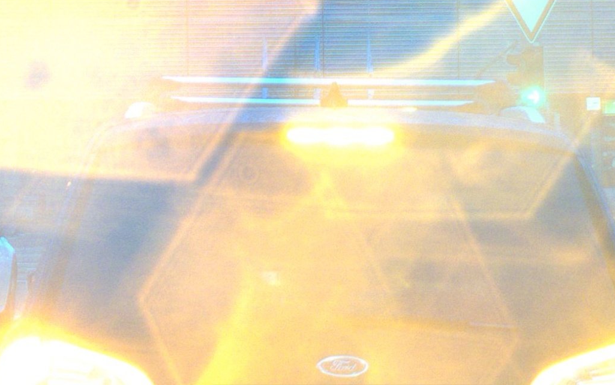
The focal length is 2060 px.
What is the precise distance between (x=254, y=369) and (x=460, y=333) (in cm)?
48

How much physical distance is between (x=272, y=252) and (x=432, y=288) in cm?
38

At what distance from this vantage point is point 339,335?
15.5 feet

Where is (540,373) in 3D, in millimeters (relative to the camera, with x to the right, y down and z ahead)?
(538, 415, 4725)

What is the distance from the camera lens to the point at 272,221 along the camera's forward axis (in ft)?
15.5

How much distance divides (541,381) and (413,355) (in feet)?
0.99

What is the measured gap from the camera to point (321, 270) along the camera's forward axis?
4755mm

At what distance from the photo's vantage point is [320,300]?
4703 millimetres

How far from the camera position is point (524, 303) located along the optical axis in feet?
15.6

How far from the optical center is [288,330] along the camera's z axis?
186 inches

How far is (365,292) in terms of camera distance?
4708 mm

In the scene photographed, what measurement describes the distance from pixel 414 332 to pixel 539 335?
29 centimetres

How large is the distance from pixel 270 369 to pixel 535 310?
624 millimetres

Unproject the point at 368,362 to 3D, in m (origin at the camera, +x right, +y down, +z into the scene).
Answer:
(0.14, 0.39, 4.73)

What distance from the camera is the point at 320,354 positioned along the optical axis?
4.73 m

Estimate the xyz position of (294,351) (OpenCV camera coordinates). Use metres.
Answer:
(-0.03, 0.36, 4.70)

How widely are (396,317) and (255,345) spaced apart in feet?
1.08

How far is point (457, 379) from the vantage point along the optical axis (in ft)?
15.4
